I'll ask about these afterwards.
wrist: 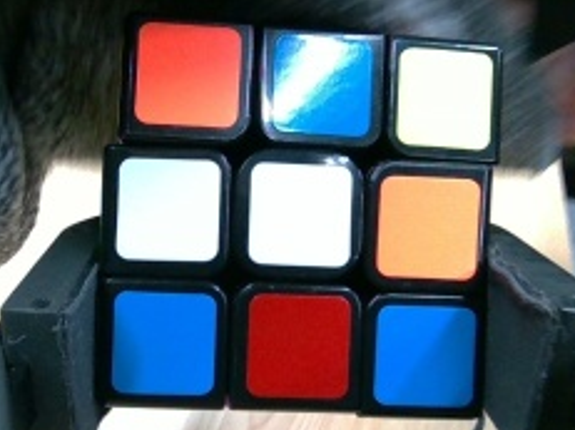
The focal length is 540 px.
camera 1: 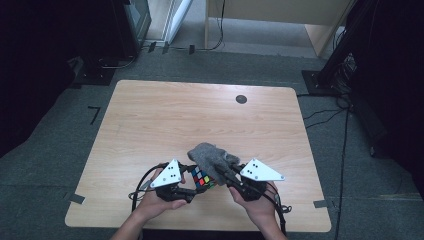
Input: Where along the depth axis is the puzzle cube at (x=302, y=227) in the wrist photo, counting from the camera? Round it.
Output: 3 inches
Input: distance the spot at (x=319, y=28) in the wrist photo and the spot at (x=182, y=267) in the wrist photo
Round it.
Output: 2 inches
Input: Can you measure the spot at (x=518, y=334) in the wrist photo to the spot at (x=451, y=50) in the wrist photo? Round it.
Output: 2 inches
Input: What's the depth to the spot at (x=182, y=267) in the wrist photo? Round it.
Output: 3 inches
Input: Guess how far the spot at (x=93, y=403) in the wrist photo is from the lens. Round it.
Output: 3 inches
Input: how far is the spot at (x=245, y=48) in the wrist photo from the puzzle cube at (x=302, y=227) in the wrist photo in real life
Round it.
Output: 1 inch
